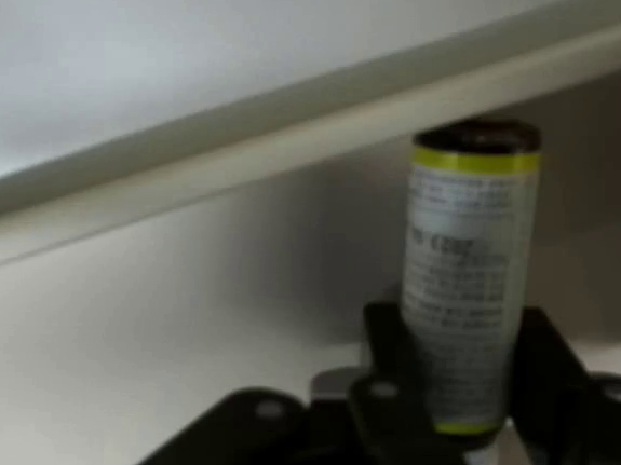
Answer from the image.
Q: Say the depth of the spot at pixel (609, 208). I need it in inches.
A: The depth is 6.9 inches.
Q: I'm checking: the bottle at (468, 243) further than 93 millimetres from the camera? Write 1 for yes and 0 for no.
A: 1
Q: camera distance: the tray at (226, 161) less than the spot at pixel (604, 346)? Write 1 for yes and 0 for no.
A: 1
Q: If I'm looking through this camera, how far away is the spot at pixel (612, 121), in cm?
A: That's 17.0 centimetres.
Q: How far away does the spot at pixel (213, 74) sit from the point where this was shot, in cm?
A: Roughly 16.0 centimetres.
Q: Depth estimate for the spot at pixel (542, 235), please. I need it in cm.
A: Somewhere near 17.6 centimetres.
